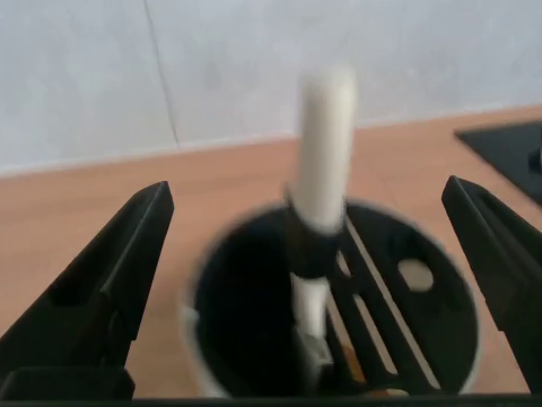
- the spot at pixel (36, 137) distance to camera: 62.0 cm
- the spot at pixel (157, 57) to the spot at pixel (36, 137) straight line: 24.8 cm
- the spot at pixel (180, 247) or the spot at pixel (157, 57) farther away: the spot at pixel (157, 57)
